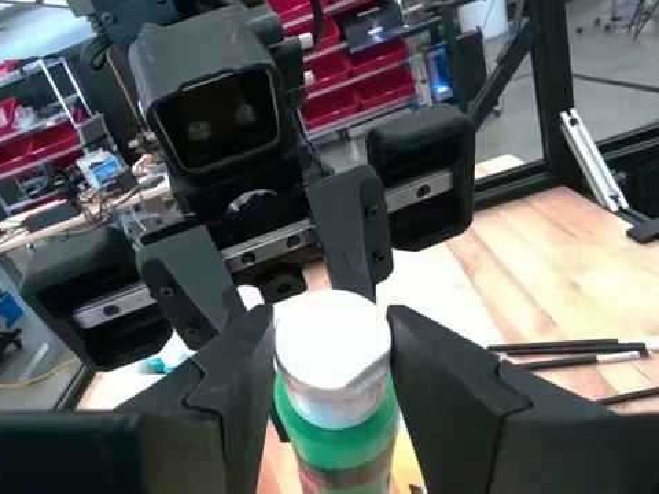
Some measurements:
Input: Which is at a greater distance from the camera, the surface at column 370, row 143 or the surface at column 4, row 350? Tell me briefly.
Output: Looks like the surface at column 4, row 350.
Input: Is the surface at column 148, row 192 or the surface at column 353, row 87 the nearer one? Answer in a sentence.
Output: I'd say the surface at column 148, row 192.
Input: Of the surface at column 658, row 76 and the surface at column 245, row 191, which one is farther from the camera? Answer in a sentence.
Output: The more distant is the surface at column 658, row 76.
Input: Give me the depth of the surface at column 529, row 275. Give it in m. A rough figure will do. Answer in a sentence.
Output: I'd estimate 0.5m.
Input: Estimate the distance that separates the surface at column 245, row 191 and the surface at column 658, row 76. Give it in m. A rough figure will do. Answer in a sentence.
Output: I get 4.0m.
